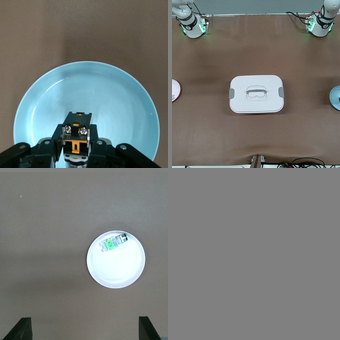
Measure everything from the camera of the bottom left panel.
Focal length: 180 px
What advance is still needed to bring the fingertips level with the grey-green switch at (113, 243)?
0.397 m.

would 1 m of forward travel leave the gripper short of the pink plate at (116, 270)
(Y/N)
N.

How far do you have to raise or lower the gripper, in its own frame, to point straight at the grey-green switch at (113, 243)?
0.047 m up.

Side of the pink plate at (116, 270) with respect to the end effector: left or right?
Right.

The grey-green switch at (113, 243), left or right of the fingertips, and how much?
0.063 m right.

